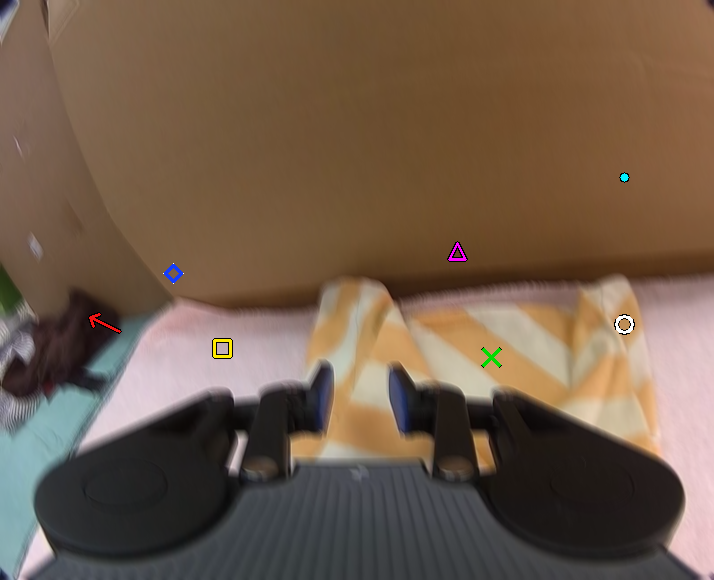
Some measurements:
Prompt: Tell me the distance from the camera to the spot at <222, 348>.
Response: It's 293 mm away.

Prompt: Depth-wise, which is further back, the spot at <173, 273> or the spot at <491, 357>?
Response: I think the spot at <173, 273>.

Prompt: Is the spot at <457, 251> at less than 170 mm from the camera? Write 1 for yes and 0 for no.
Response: 0

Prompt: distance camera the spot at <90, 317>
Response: I'd say 388 mm.

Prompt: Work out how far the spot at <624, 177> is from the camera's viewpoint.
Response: 152 mm from the camera.

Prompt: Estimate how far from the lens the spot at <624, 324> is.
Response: About 151 mm.

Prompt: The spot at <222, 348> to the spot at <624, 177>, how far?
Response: My estimate is 353 mm.

